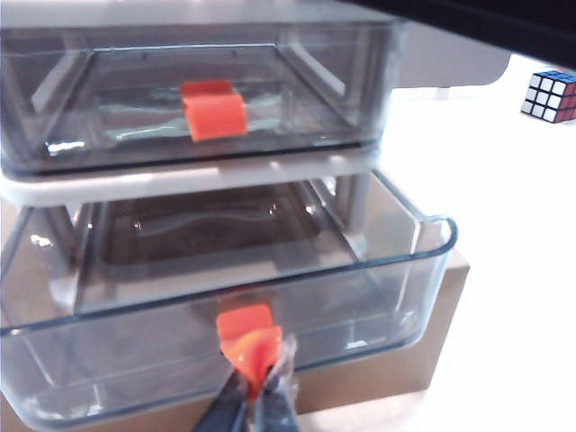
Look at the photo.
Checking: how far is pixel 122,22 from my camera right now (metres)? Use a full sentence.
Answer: The distance from the camera to pixel 122,22 is 0.10 m.
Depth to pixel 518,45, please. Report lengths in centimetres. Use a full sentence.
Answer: Relative to the camera, pixel 518,45 sits at a depth of 8 cm.
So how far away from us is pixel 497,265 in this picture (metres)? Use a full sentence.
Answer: Seen from the camera, pixel 497,265 lies at a depth of 0.34 m.
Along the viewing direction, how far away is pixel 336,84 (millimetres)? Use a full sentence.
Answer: Pixel 336,84 sits 135 mm from the camera.
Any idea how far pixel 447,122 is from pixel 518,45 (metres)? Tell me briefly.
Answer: Straight-line distance, pixel 447,122 to pixel 518,45: 0.58 m.
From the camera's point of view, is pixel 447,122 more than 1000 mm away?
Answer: no
